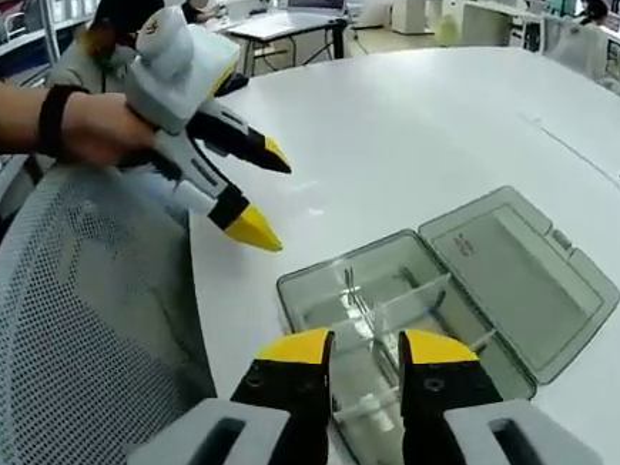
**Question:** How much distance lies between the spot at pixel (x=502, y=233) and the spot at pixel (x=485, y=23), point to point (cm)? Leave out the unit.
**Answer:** 424.4

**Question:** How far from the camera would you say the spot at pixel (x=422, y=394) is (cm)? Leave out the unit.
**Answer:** 6.8

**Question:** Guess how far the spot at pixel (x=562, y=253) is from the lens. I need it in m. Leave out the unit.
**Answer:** 0.194

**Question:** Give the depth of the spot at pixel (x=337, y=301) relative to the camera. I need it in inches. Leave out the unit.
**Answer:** 9.8

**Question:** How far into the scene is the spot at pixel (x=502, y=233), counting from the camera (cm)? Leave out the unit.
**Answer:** 22.8

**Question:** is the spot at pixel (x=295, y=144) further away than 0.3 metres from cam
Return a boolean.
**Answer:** True

